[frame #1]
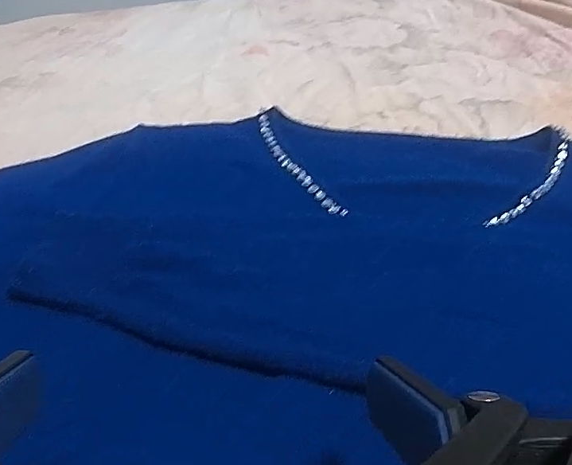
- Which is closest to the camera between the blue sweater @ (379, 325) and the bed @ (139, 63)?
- the blue sweater
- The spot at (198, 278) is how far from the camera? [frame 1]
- 26.4 cm
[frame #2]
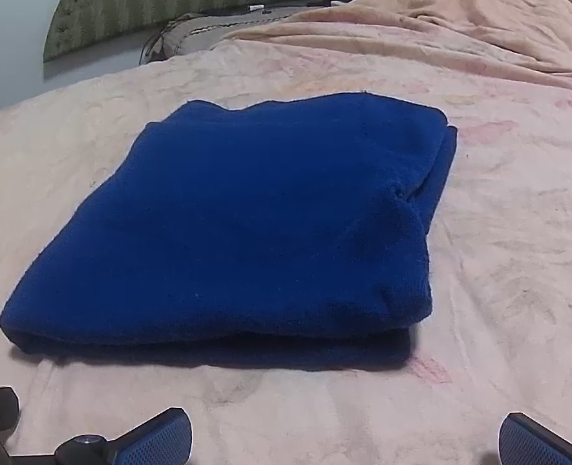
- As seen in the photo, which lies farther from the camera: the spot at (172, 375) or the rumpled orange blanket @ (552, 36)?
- the rumpled orange blanket @ (552, 36)
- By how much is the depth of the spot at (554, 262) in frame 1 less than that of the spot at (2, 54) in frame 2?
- 103.1 cm
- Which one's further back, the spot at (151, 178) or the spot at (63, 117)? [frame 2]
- the spot at (63, 117)
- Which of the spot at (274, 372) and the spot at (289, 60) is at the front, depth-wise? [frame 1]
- the spot at (274, 372)
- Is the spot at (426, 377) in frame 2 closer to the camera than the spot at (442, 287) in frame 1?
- yes
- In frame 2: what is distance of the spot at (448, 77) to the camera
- 47.7 cm
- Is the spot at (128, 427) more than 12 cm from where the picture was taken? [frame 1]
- yes
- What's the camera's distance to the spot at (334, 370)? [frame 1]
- 21.4 cm
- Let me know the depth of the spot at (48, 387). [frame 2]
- 20.4 cm
